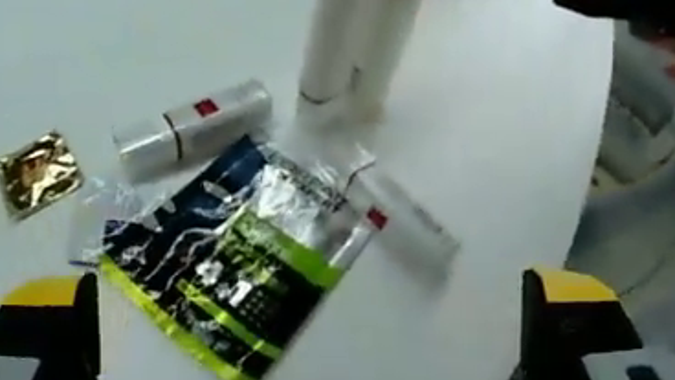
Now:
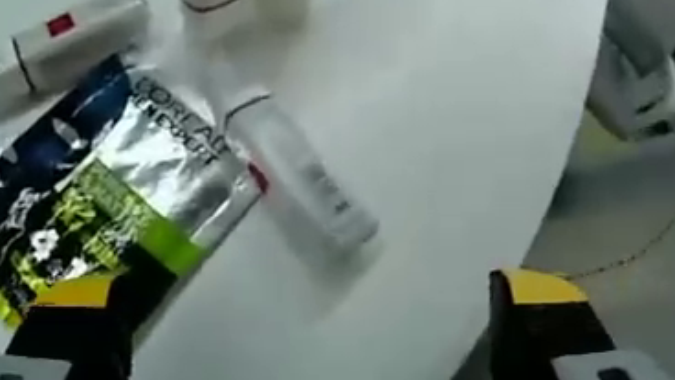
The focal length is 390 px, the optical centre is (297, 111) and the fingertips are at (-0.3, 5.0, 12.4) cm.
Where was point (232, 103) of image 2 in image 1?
[353, 168]
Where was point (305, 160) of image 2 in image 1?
[412, 202]
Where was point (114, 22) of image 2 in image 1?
[249, 109]
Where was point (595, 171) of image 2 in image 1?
[608, 207]
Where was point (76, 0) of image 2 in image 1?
[211, 89]
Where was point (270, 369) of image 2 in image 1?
[396, 353]
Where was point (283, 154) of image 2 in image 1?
[395, 200]
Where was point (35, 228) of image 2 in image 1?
[199, 261]
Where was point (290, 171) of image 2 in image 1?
[402, 210]
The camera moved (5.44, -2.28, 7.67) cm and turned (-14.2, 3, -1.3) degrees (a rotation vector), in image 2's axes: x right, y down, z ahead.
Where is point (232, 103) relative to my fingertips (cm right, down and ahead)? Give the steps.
Match in image 1: (353, 168)
Lens distortion: small
Without the rotation = (353, 168) rotated by (14.2, -3, 1.3) degrees = (332, 72)
Parallax in x = 332 - 232 = 100 px
Pixels from centre = 332 - 297 = 35 px
Depth = (focal length × move right - pixels from centre × move ahead) / parallax = (390 × 5.44 - 35 × 7.67) / 100 = (2121.6 - 268.45) / 100 = 1853.15 / 100 = 18.5 cm
Right of the camera = (x - centre x) × depth / focal length = (232 - 297) × 18.5 / 390 = -3.1 cm
Down from the camera = (y - centre y) × depth / focal length = (103 - 111) × 18.5 / 390 = -0.4 cm
From the fingertips = (right, down, depth) - fingertips = (-3.1, -0.4, 18.5) - (-0.3, 5.0, 12.4) = (-2.8, -5.4, 6.1) cm
Between the fingers? no
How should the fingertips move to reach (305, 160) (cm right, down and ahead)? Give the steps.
Match in image 1: (412, 202)
Lens distortion: small
Without the rotation = (412, 202) rotated by (14.2, -3, 1.3) degrees = (386, 105)
Parallax in x = 386 - 305 = 81 px
Pixels from centre = 386 - 297 = 89 px
Depth = (focal length × move right - pixels from centre × move ahead) / parallax = (390 × 5.44 - 89 × 7.67) / 81 = (2121.6 - 682.63) / 81 = 1438.97 / 81 = 17.8 cm
Right of the camera = (x - centre x) × depth / focal length = (305 - 297) × 17.8 / 390 = 0.4 cm
Down from the camera = (y - centre y) × depth / focal length = (160 - 111) × 17.8 / 390 = 2.2 cm
From the fingertips = (right, down, depth) - fingertips = (0.4, 2.2, 17.8) - (-0.3, 5.0, 12.4) = (0.7, -2.8, 5.4) cm
Between the fingers? no
